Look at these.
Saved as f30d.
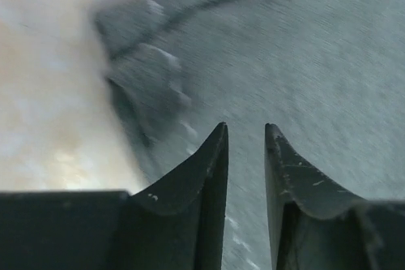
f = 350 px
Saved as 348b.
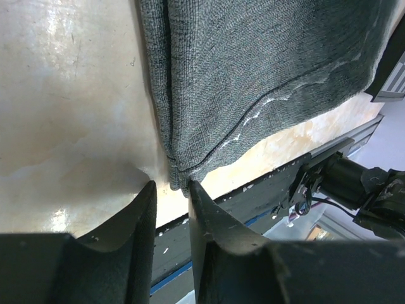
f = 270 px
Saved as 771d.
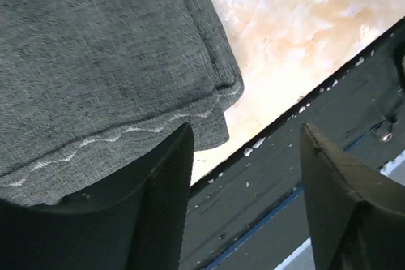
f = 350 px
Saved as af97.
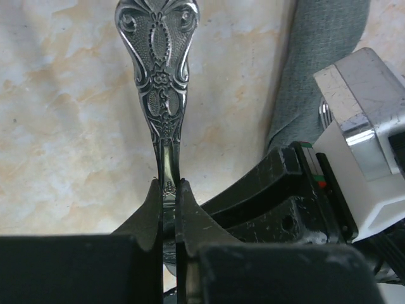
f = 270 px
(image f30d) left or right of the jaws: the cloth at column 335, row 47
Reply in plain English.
That's right.
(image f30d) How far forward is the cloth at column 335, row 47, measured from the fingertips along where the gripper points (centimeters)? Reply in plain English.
The cloth at column 335, row 47 is 7.5 cm ahead.
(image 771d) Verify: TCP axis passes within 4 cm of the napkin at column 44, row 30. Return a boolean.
false
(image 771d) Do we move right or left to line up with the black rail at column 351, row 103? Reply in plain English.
Right, that's it.
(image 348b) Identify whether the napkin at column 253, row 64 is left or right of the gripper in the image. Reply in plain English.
My answer: right.
